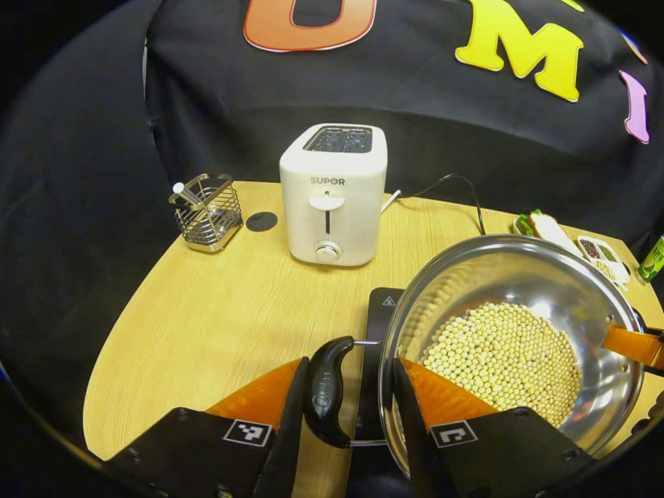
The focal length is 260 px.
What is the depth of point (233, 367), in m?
0.21
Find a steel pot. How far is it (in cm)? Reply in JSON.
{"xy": [490, 270], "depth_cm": 21.4}
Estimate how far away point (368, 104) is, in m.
0.42
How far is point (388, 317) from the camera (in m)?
0.23
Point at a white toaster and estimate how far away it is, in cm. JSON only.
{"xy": [333, 193], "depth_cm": 25.1}
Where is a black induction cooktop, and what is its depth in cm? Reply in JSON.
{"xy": [373, 330], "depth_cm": 22.5}
